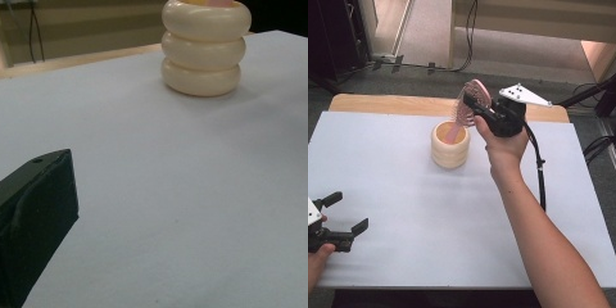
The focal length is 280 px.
Query: Is the surface at 165,259 set back farther from the camera than the cream cup located at 206,46? Format: JSON
Result: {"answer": false}
Query: Is it the case that the surface at 40,173 lies farther from the camera than the surface at 263,225? Format: JSON
Result: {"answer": false}
Query: What depth does the camera see the surface at 100,267 at, in cm? A rough figure will do. Format: JSON
Result: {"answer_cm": 16}
